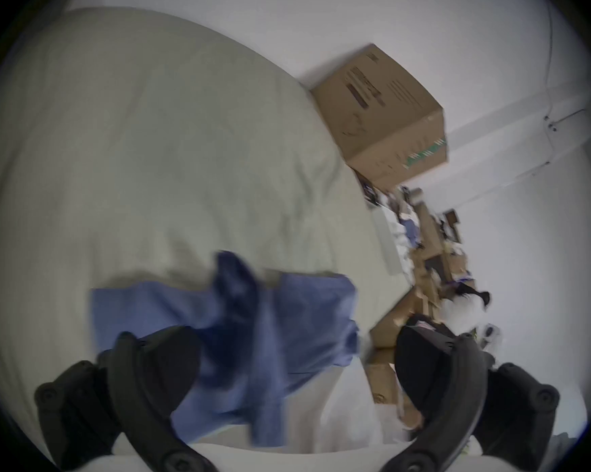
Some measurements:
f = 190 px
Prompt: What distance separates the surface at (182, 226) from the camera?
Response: 21.2 centimeters.

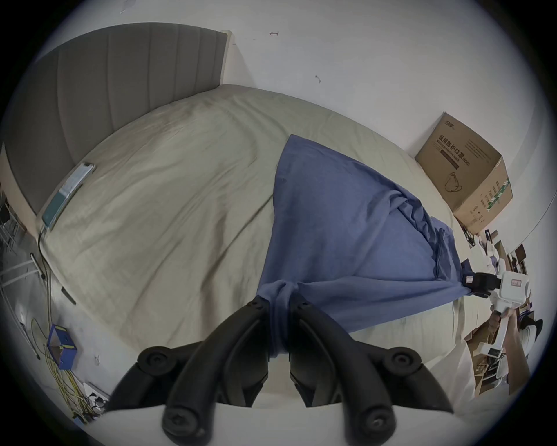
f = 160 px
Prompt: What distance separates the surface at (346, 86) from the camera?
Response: 71.9 centimeters.

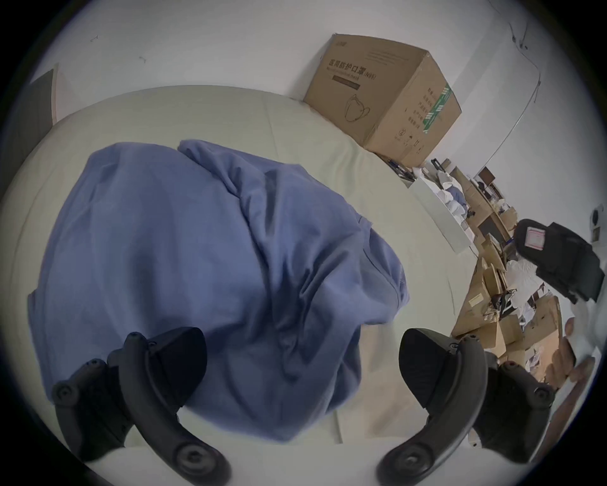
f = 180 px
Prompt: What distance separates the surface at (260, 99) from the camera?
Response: 55.7 centimeters.

